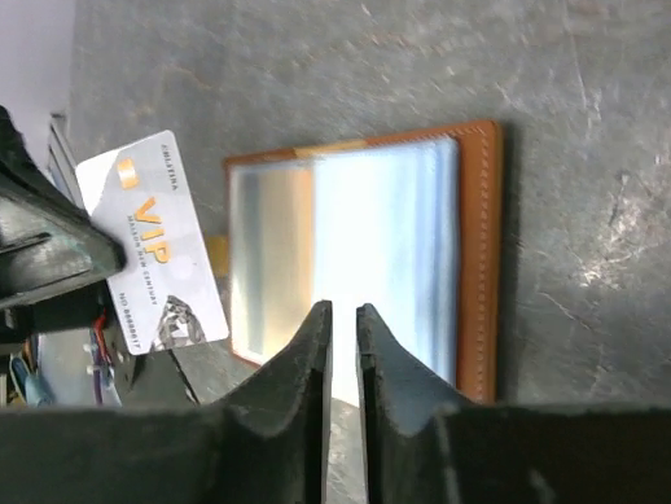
Query: Estimate how far from the lens the surface at (470,299) is. I need it in mm.
Result: roughly 148 millimetres
Query: Range to the surface at (569,11)? I need it in mm.
Result: roughly 129 millimetres
Query: Which is closer to where the photo was taken from, the surface at (305,279) or the surface at (653,87)?
Result: the surface at (653,87)
Query: Along the viewing direction, how far away is the surface at (470,350)? I need it in mm.
Result: roughly 148 millimetres
Query: Using depth, how far is the surface at (569,11) from the surface at (305,279)? I need it in mm.
Result: roughly 131 millimetres
Query: Does the surface at (29,198) fall at a range of less than 500 millimetres from the camera? (Y/N)
Result: Y
Query: For this image, is the surface at (615,445) less than 20 millimetres away from the camera? (Y/N)
Result: N
Query: If you stretched a string from the surface at (470,299) straight to the surface at (470,350), how long would it be? I need it in mm.
Result: roughly 15 millimetres
